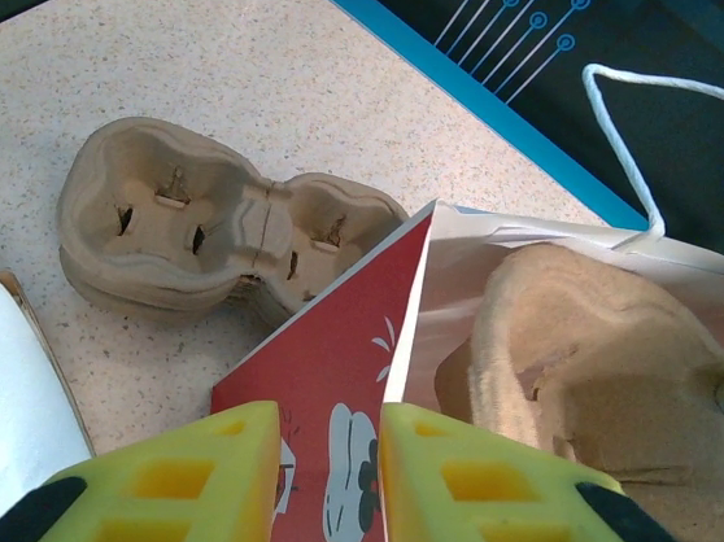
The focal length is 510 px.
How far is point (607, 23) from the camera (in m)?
0.489
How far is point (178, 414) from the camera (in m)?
0.323
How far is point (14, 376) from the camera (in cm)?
27.2
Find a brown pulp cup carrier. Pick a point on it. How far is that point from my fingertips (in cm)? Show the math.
Where the fingertips would meet: pixel (328, 427), depth ≈ 9.3 cm
Brown pulp cup carrier: pixel (173, 226), depth ≈ 31.9 cm
Forward = object depth − fingertip depth = 31.9 − 9.3 = 22.6 cm
Right of the fingertips ≈ -9.5 cm
Down from the fingertips ≈ -4.4 cm
Total distance = √(forward² + right² + down²) = √(22.6² + (-9.5)² + (-4.4)²) = 24.9 cm
